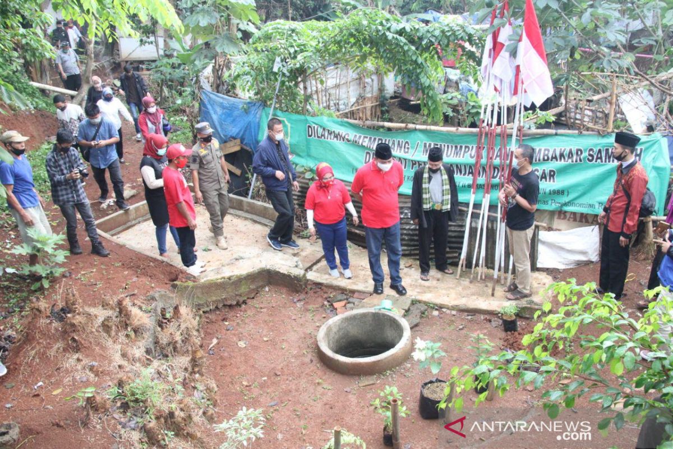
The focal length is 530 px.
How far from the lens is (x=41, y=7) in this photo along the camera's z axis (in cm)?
1336

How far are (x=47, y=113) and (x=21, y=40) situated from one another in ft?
9.88

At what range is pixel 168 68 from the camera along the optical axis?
46.8ft

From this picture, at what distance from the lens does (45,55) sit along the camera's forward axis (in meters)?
10.8

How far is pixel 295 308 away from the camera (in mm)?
6789

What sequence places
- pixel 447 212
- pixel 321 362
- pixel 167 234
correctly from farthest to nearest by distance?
pixel 167 234 > pixel 447 212 > pixel 321 362

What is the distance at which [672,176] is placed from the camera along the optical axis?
22.8ft

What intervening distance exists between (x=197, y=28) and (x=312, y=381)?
7.45 metres

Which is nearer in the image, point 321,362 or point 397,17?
point 321,362

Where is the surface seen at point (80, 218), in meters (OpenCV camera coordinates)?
(-4.06, -0.10, 8.41)

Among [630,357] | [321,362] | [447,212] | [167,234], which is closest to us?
[630,357]

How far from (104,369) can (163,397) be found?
2.30 ft

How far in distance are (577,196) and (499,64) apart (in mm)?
2119

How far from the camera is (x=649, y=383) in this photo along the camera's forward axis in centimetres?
236

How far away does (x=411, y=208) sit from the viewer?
23.3ft

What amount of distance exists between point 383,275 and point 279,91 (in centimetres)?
432

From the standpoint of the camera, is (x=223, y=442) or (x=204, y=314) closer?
(x=223, y=442)

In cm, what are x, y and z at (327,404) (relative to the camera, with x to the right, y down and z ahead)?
(-8, 176, 519)

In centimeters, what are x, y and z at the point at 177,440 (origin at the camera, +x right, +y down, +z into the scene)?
(-123, 167, 411)

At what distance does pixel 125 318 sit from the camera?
5.34 meters

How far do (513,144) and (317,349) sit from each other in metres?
3.32

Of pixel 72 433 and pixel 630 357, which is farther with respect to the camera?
pixel 72 433

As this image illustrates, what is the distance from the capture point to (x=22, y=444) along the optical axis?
3.77 metres
